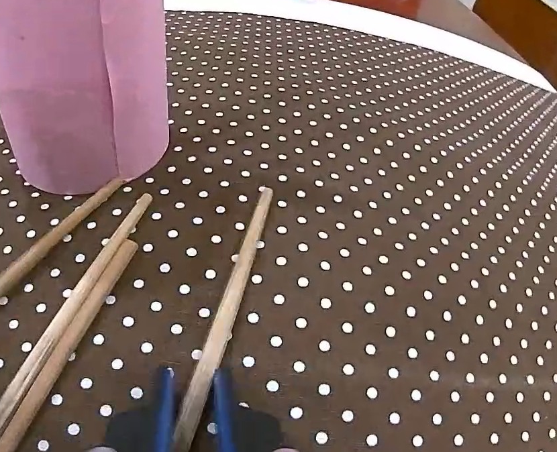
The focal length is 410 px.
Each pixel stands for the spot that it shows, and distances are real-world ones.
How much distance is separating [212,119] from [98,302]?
4.86 inches

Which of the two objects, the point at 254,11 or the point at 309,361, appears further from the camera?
the point at 254,11

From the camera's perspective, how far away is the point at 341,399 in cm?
12.7

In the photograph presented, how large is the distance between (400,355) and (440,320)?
26 millimetres

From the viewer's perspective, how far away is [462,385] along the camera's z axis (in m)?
0.14

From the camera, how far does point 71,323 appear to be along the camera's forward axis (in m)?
0.12

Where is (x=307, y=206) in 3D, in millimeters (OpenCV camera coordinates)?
(13, -9, 183)

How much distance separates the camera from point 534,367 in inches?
5.81

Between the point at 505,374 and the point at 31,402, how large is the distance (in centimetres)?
17.6

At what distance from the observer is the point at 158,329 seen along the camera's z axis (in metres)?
0.13

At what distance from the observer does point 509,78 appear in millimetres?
364

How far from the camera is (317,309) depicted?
0.487ft

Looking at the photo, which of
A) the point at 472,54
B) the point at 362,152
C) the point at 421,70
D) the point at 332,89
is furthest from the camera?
the point at 472,54

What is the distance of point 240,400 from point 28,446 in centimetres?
7.0

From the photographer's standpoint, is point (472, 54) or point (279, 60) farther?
point (472, 54)

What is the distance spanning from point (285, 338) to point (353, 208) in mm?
74

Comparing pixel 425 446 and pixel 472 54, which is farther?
pixel 472 54

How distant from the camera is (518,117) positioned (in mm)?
301

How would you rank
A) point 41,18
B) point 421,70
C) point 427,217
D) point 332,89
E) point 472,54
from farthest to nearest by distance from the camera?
point 472,54 > point 421,70 > point 332,89 > point 427,217 > point 41,18

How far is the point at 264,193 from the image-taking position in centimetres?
18.4

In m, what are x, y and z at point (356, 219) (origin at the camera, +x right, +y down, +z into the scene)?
(0.035, -0.003, 0.183)

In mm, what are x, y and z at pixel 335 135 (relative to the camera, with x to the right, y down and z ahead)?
(32, -50, 224)

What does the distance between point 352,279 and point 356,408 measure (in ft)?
0.17
